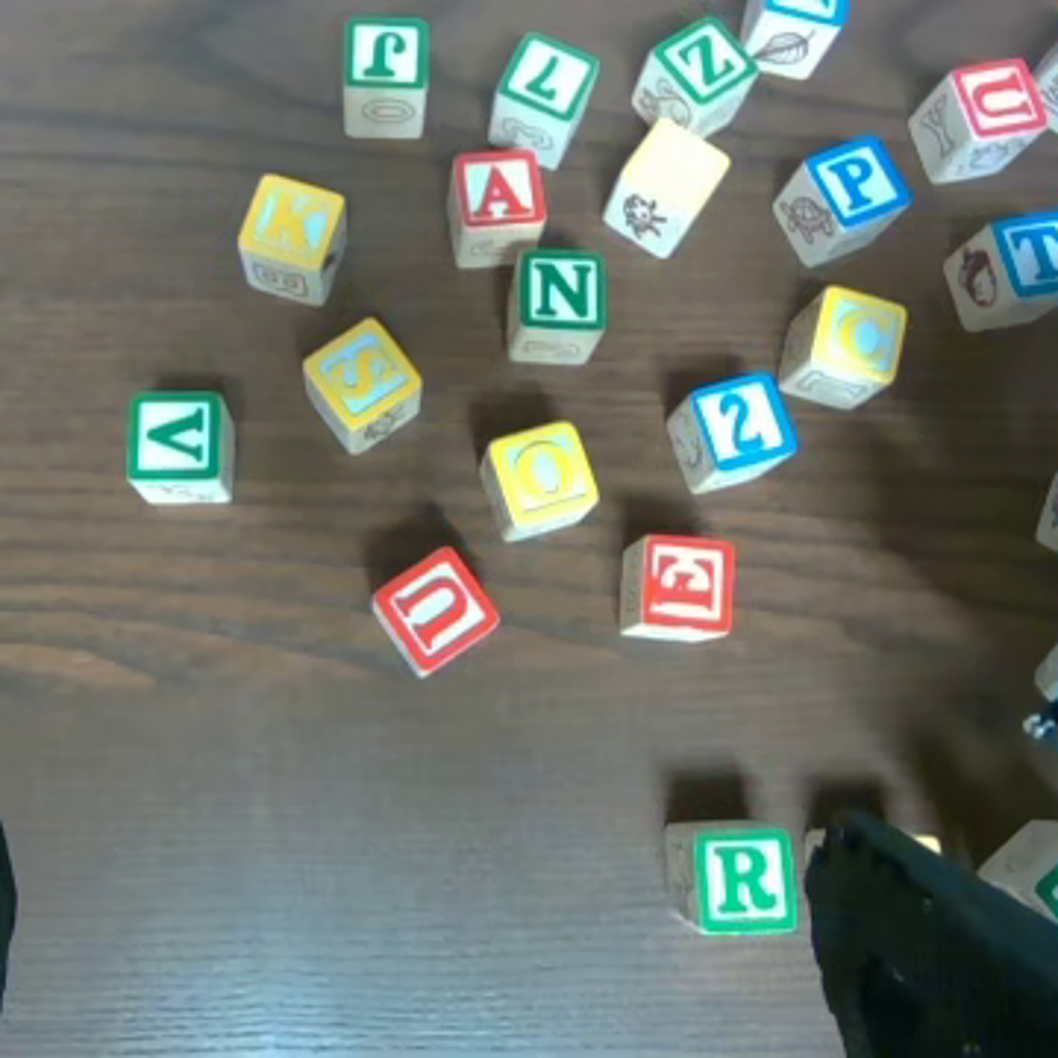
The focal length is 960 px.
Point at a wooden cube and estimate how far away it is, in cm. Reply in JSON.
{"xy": [360, 371], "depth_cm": 31.7}
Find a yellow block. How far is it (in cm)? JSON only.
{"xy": [295, 216], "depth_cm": 32.7}
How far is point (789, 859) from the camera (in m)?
0.289
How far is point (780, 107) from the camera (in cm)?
37.7
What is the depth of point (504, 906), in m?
0.312
